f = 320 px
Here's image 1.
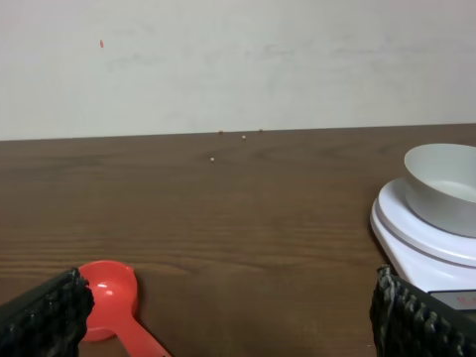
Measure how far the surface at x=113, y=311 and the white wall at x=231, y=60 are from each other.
0.434 metres
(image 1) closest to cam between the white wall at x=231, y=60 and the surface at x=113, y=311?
The surface at x=113, y=311
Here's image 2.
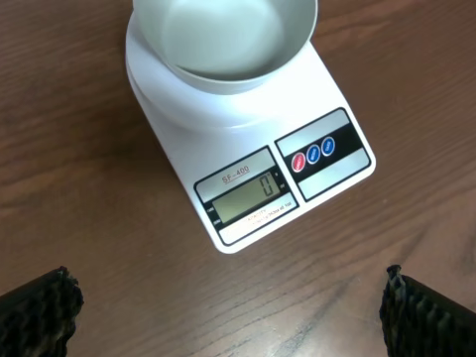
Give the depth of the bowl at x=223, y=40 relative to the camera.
0.249 metres
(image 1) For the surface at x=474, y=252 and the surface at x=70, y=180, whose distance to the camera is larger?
The surface at x=70, y=180
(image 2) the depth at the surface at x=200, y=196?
0.246 metres
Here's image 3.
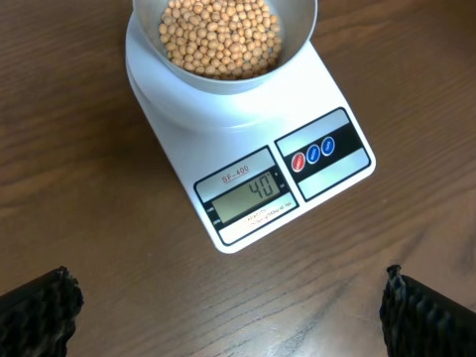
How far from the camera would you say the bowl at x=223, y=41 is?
0.234 metres
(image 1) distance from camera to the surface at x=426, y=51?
0.558 metres
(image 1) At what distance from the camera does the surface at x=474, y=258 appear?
0.279 metres
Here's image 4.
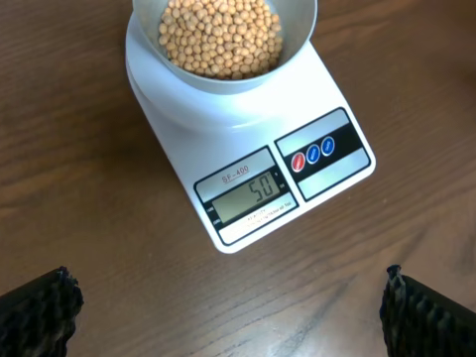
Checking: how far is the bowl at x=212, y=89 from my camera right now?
0.224 metres
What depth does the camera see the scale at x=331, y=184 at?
0.264 metres
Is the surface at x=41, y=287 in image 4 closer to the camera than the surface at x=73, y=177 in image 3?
Yep
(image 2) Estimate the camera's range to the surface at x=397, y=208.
0.282 metres
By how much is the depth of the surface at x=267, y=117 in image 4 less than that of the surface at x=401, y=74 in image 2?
0.056 metres
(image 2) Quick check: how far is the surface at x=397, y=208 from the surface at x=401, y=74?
0.128 metres
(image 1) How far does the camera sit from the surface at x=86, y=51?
0.535 metres
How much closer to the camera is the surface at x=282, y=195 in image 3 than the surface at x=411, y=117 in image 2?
0.042 metres
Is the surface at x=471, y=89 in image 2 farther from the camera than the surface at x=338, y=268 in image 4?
Yep
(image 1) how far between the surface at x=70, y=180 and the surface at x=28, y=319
0.461 metres
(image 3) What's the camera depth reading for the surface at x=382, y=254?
0.273 metres
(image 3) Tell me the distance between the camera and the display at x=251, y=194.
0.253 metres
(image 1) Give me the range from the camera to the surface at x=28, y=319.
0.069 metres
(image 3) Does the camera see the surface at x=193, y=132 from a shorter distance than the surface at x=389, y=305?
Nope
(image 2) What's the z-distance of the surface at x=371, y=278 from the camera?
0.268 metres
